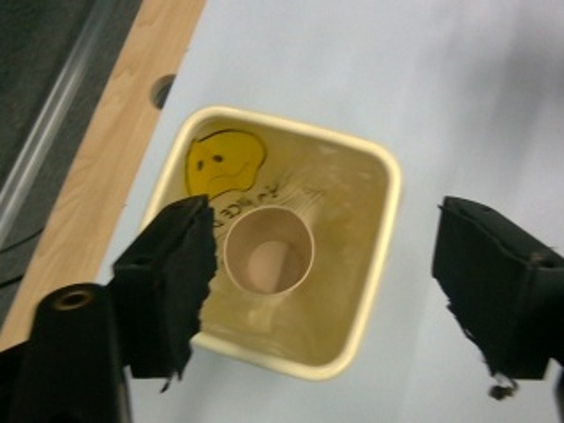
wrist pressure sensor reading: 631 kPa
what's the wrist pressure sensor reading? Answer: the wrist pressure sensor reads 631 kPa.
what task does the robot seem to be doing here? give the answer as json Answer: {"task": "placing a round, hollow object into a plastic container or picking it out"}
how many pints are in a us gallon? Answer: 8 pints
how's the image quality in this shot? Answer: it's a bit soft and grainy, with fairly even indoor lighting.
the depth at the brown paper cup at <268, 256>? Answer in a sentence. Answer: The brown paper cup at <268, 256> sits about 38.0 centimeters away.
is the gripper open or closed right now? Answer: it's open, with a wide gap between the two dark fingers.
